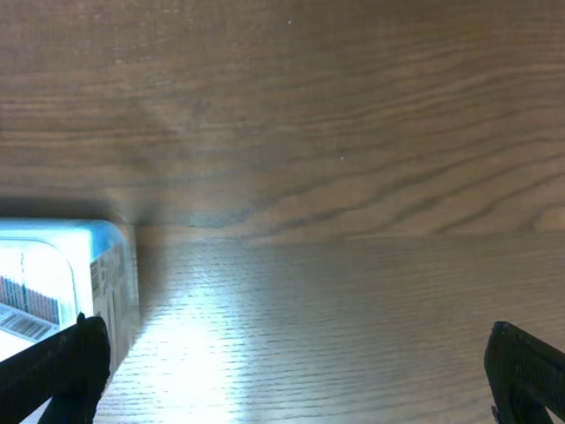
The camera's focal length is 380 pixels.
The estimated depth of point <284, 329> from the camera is 30 cm.
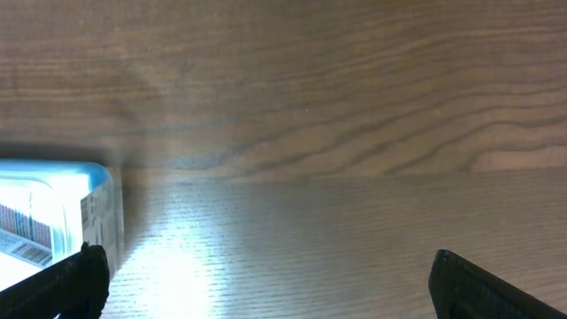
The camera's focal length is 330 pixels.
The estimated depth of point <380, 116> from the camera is 29 cm.
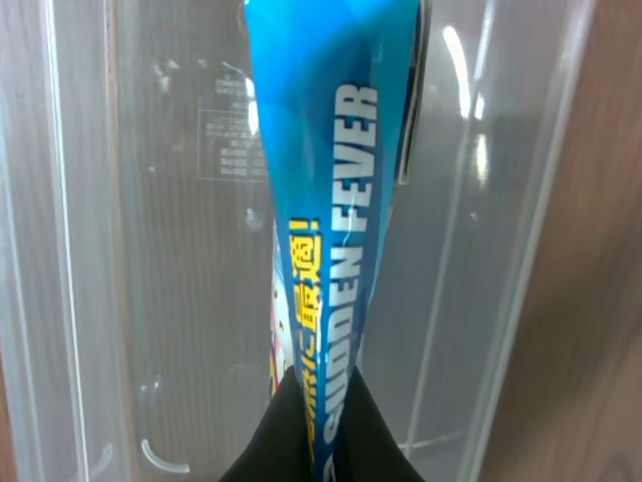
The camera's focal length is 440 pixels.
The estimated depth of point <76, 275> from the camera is 19 cm.
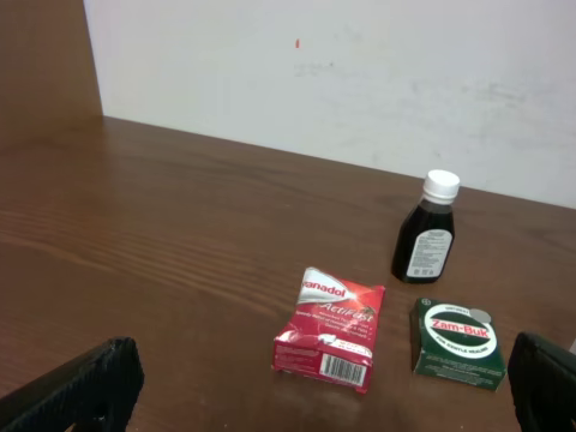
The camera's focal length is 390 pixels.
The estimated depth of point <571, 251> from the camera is 45 cm.
